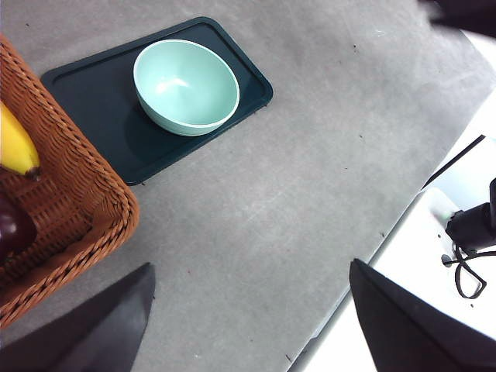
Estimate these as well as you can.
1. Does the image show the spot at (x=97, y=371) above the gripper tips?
No.
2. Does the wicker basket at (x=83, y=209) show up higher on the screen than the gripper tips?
Yes.
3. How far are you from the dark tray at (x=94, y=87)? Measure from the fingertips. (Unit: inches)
The gap is 15.1 inches.
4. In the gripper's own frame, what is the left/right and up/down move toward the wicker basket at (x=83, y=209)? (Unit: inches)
Move 6.7 inches to the left and 2.9 inches down.
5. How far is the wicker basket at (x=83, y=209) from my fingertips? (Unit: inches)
I'd put it at 11.2 inches.
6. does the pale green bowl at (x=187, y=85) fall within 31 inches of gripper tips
yes
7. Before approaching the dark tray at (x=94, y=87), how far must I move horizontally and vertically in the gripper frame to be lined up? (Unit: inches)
The sideways and vertical offset from the gripper's axis to the dark tray at (x=94, y=87) is 7.5 inches to the left and 1.4 inches up.
